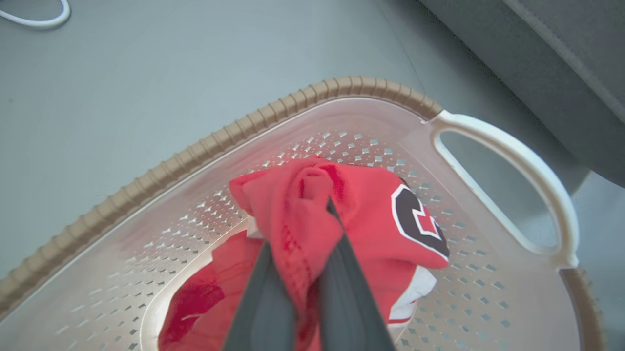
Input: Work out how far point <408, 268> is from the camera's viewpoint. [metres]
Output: Approximately 0.122 metres.
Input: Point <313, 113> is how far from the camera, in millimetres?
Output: Approximately 164 millimetres.
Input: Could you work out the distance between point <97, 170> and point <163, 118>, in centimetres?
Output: Approximately 9.4 centimetres.
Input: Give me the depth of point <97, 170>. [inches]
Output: Approximately 10.5 inches.
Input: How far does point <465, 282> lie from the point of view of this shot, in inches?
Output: Approximately 7.5 inches.
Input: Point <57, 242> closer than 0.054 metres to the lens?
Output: Nope.
